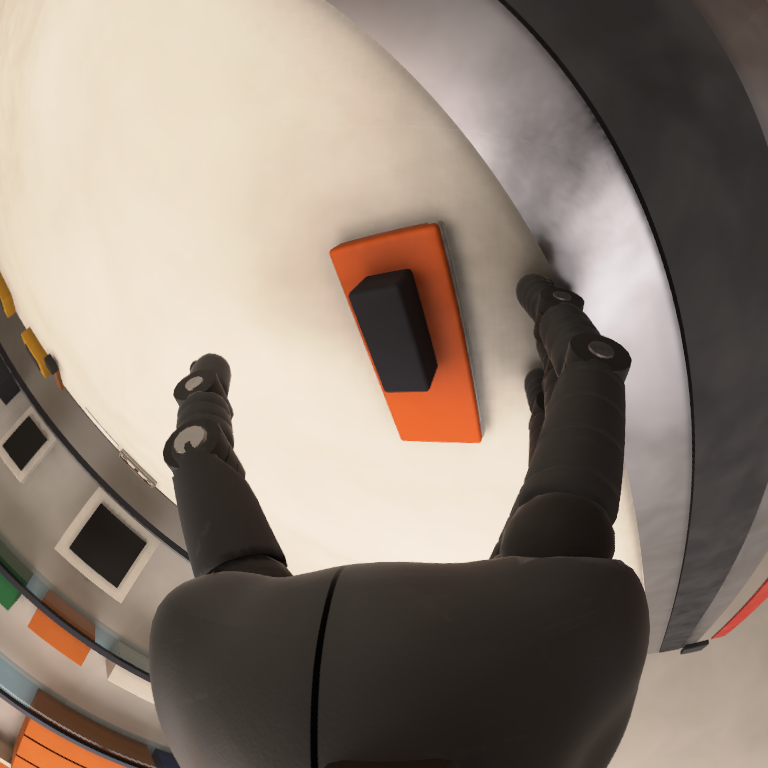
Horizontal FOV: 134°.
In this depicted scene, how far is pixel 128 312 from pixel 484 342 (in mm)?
313

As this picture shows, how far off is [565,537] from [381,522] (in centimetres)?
30.5

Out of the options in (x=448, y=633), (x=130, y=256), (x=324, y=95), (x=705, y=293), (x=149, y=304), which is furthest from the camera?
(x=149, y=304)

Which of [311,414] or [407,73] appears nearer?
[407,73]

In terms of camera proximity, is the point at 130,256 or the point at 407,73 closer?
the point at 407,73

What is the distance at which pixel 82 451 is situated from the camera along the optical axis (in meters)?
0.871

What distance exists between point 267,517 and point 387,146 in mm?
490

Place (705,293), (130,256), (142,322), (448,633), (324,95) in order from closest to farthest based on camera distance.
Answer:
(448,633) < (705,293) < (324,95) < (130,256) < (142,322)

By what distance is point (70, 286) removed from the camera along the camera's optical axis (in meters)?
0.268

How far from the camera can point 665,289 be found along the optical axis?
8.4 centimetres

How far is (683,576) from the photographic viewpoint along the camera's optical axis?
0.178 m

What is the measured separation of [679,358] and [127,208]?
33.9cm

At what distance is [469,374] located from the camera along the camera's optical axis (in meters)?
0.152

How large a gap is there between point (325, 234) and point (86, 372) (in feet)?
1.933

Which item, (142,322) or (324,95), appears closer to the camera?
(324,95)

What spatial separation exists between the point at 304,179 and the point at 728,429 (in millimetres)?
233

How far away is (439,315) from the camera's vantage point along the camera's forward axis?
0.137 m

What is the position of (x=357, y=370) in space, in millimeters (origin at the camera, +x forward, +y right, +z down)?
(191, -15, -8)

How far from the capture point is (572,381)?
0.208 ft

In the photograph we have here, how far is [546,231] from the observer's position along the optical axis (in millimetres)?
92

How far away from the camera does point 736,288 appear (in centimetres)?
6.4

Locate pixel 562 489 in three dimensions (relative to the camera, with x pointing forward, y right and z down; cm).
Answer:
(4.4, 2.7, 1.6)

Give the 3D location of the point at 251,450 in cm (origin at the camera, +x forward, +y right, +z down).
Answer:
(31.4, -13.6, 6.8)
